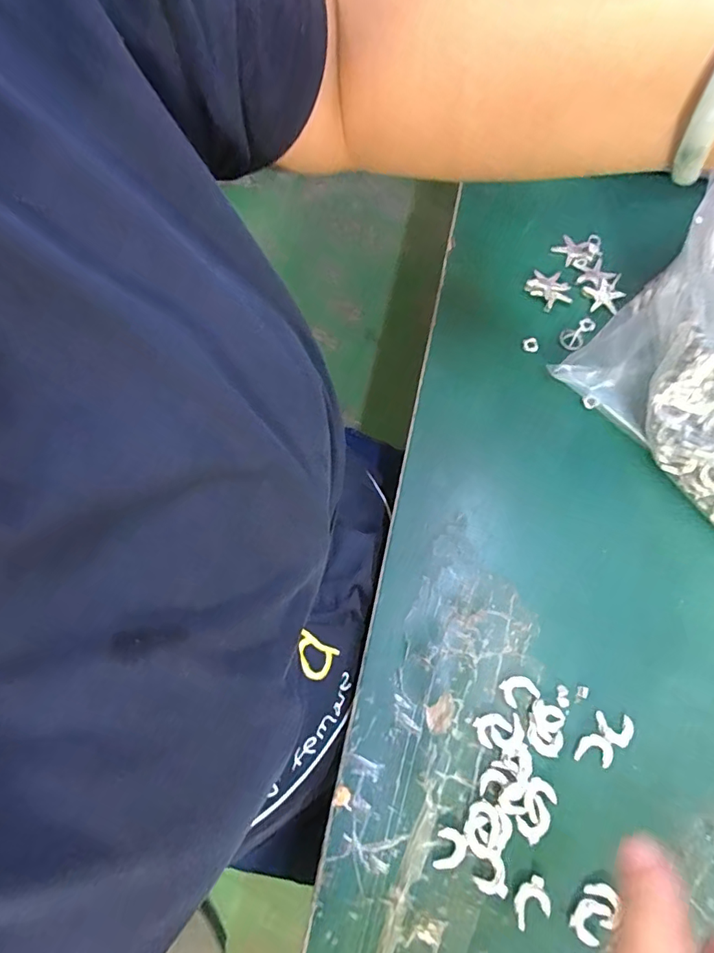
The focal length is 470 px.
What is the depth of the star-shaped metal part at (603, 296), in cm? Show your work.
Edges: (583, 295), (625, 295)
Real size: about 3.1 cm
Size in pixels = 625 - 583 = 42 px
Distance = focal length * real size / size in pixels = 470 * 3.1 / 42 = 34.7 cm
